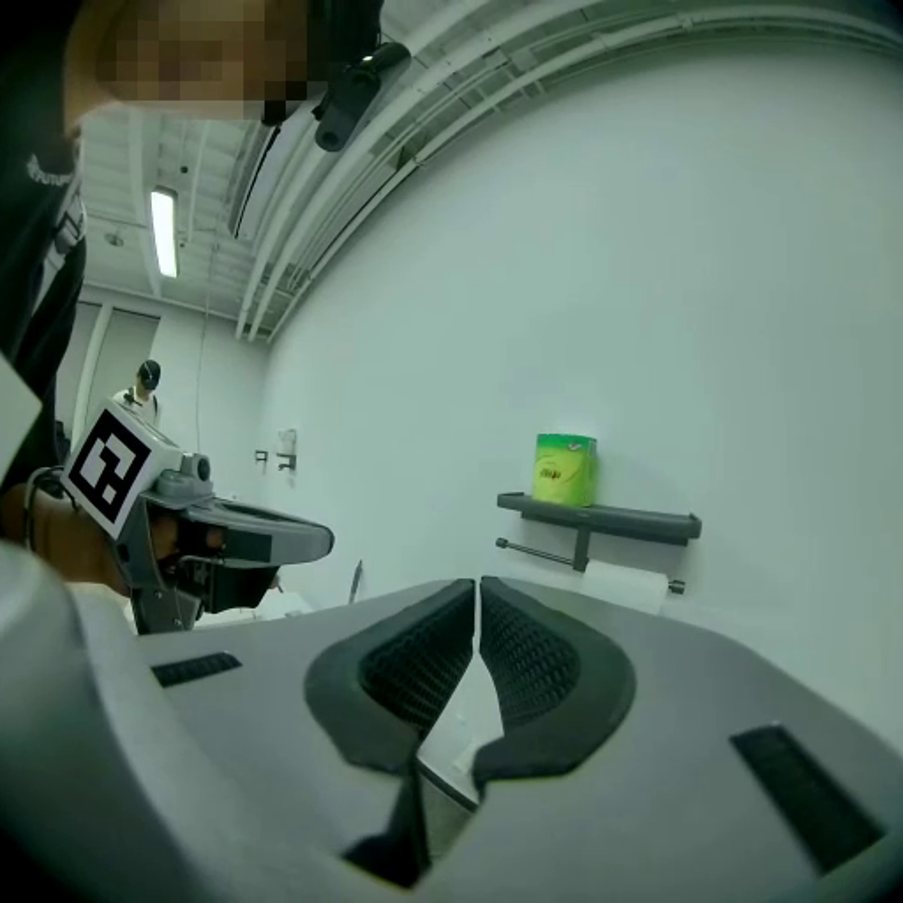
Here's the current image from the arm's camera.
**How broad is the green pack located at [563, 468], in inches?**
3.7 inches or so.

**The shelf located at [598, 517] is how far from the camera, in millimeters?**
Approximately 318 millimeters.

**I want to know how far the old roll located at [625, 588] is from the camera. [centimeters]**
That's 28.2 centimeters.

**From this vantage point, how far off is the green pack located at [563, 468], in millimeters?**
The green pack located at [563, 468] sits about 362 millimeters away.

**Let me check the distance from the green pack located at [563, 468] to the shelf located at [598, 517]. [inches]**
Best guess: 3.3 inches.

